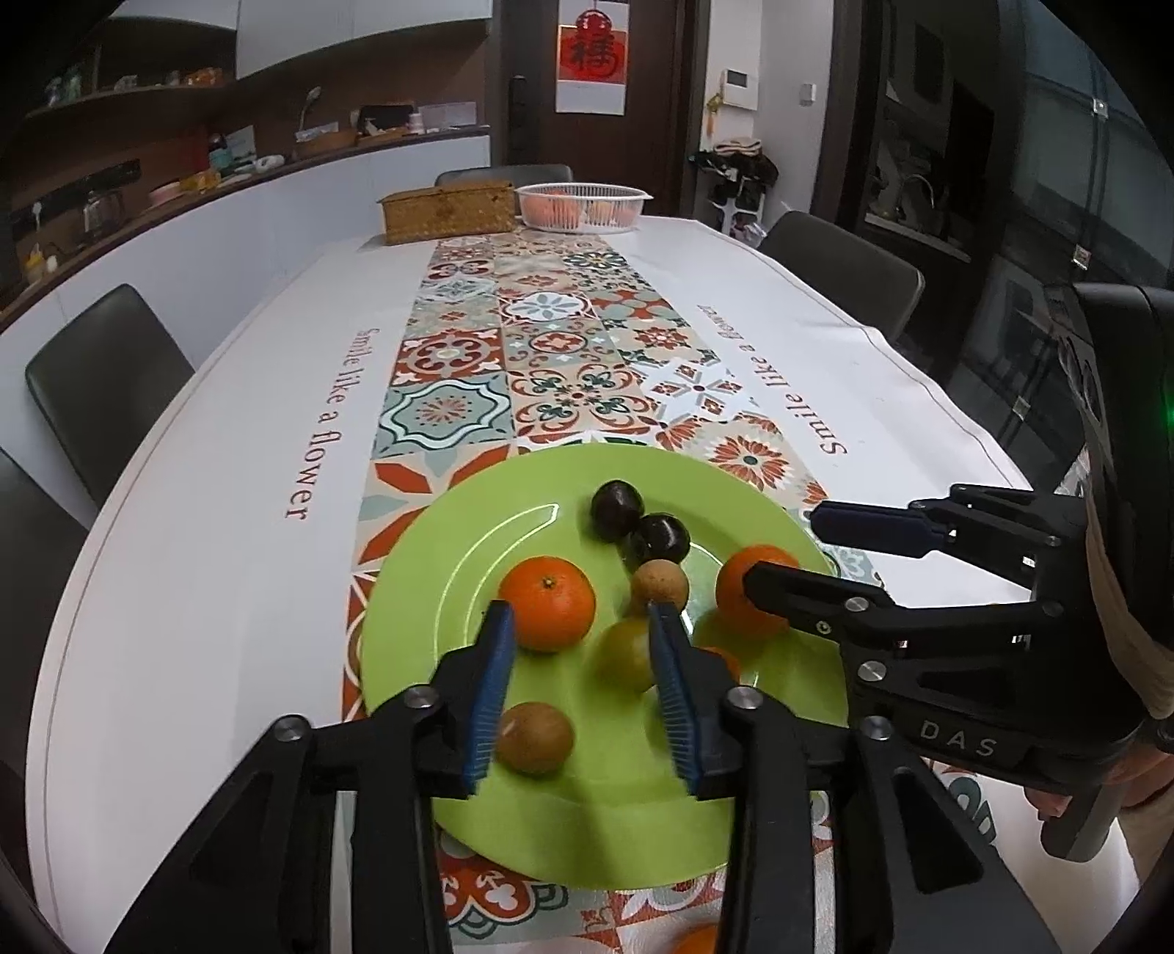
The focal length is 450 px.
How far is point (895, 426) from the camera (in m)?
0.333
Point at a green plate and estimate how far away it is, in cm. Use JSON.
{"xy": [613, 820], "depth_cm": 13.0}
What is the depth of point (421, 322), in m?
0.429
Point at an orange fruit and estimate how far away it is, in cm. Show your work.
Pixel: (548, 591)
Opposite edges: (532, 558), (567, 647)
Size in the image = sqrt((567 - 532)**2 + (647 - 558)**2) = 96 px
Actual size ~ 3.9 cm
Depth = focal length * actual size / size in the image = 450 * 3.9 / 96 = 18.3 cm
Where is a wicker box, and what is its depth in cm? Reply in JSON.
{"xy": [467, 207], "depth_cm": 68.8}
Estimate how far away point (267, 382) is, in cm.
35.4
